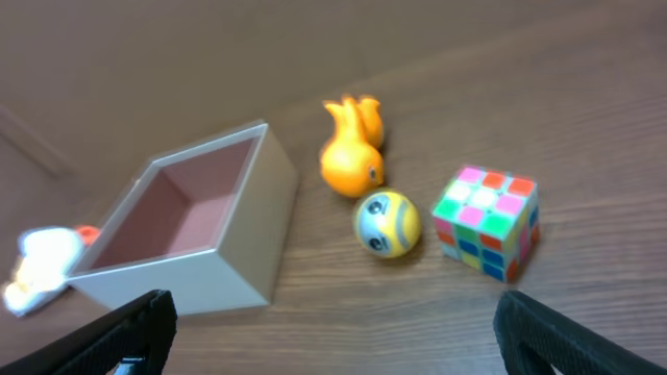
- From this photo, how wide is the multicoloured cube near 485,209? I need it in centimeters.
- Just about 8.1 cm.
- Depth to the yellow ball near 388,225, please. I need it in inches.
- 10.9 in from the camera.
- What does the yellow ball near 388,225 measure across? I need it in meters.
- 0.059 m, roughly.
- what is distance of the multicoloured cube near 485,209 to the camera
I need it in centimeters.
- 24.2 cm, roughly.
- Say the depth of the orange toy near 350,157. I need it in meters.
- Maybe 0.356 m.
